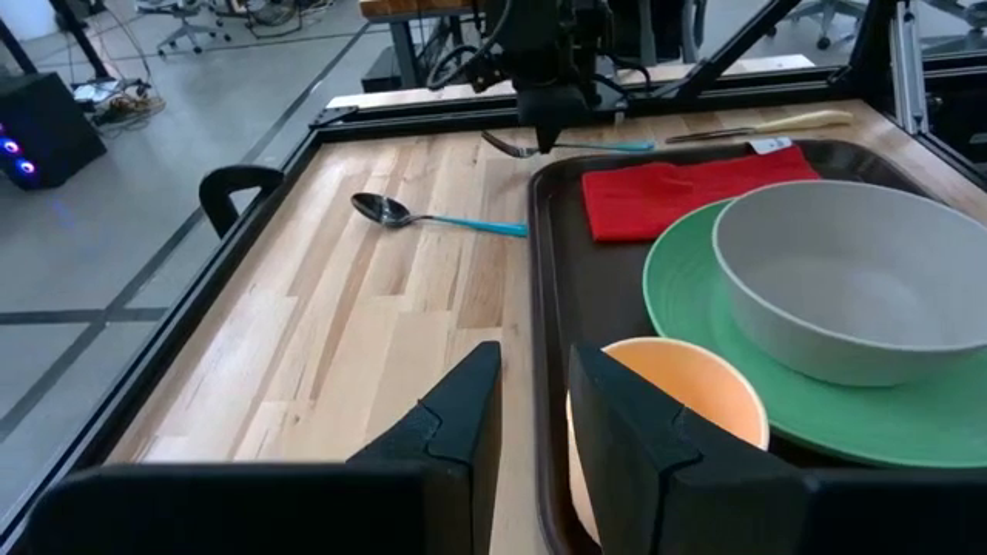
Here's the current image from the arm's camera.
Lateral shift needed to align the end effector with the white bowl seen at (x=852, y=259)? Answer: Right 10 inches.
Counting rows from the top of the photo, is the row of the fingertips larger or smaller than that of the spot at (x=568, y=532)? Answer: Smaller.
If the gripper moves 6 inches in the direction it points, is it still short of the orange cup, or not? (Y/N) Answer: N.
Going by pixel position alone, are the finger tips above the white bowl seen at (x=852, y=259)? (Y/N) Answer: N.
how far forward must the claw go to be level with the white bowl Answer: Approximately 11 inches.
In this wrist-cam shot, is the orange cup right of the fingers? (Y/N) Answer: Y.
